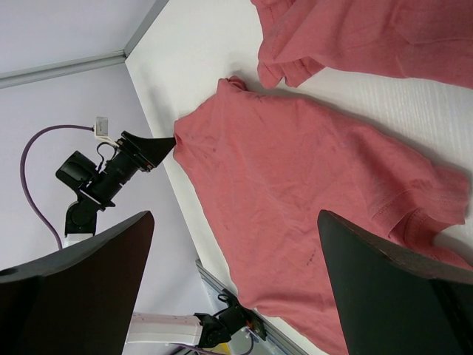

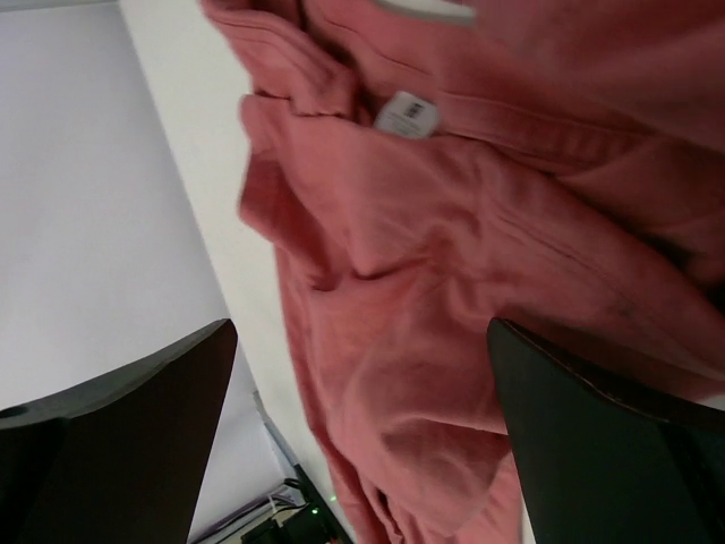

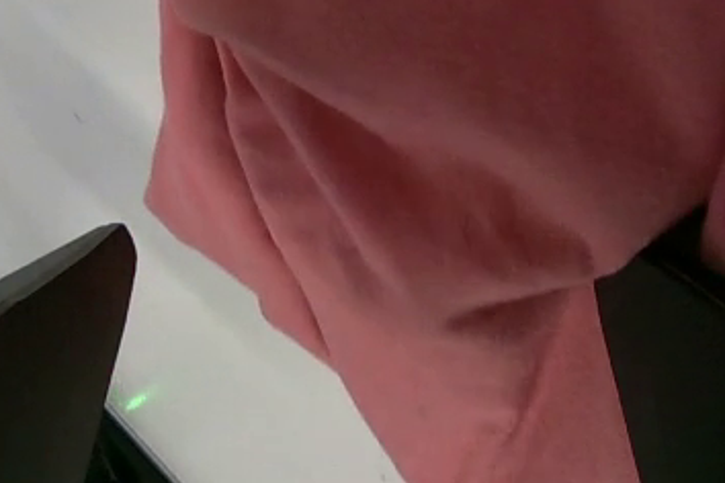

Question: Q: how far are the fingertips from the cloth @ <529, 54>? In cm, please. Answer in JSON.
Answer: {"estimate_cm": 5}

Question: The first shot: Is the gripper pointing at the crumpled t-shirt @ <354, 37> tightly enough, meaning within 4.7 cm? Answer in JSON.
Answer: {"estimate": false}

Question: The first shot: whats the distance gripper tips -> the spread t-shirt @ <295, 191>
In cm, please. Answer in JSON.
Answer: {"estimate_cm": 24}

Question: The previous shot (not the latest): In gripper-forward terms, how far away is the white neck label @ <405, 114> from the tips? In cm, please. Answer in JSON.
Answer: {"estimate_cm": 8}

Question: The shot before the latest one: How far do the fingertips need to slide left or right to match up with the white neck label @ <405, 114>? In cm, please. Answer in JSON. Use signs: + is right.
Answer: {"right_cm": 2}

